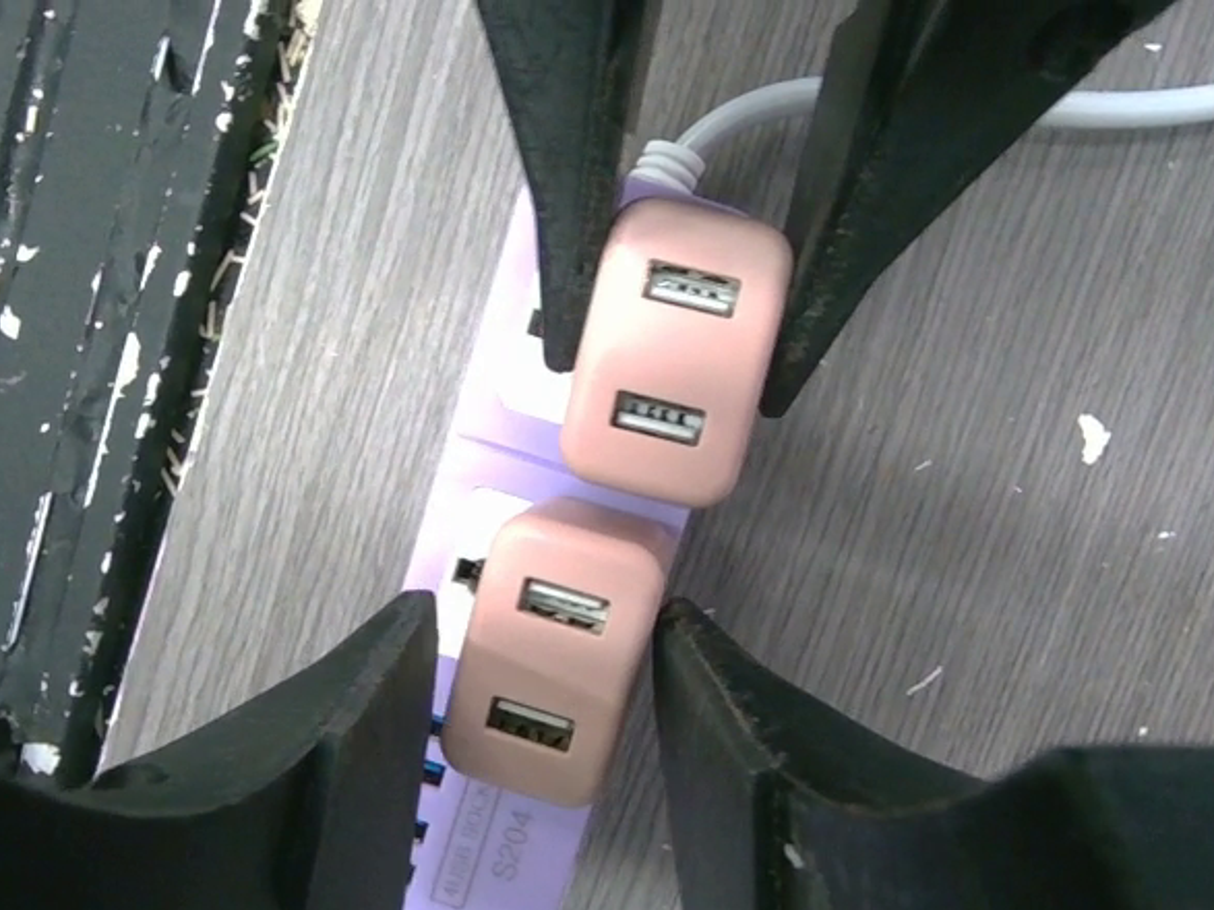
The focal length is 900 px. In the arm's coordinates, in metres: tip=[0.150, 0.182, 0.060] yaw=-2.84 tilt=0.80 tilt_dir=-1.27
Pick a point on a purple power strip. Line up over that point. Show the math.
Purple power strip: pixel (497, 848)
Going straight down, the gripper lands at: (537, 615)
Error right in the picture ≈ -0.008 m
Error up in the picture ≈ -0.047 m
Picture right, in the arm's axes = (cos(yaw), sin(yaw)) = (cos(-2.84), sin(-2.84)) = (-0.955, -0.297)
Picture up, in the arm's axes = (-sin(yaw), cos(yaw)) = (0.297, -0.955)
Move = error right × picture right + error up × picture up = -0.008 × (-0.955, -0.297) + (-0.047) × (0.297, -0.955) = (-0.006, 0.047) m
Target = tip + move = (0.150, 0.182) + (-0.006, 0.047) = (0.144, 0.229) m
Distance to move = √((-0.006)² + 0.047²) = 0.047 m
Lined up before the move (within 0.02 m)? 0.047 ≥ 0.02, so no
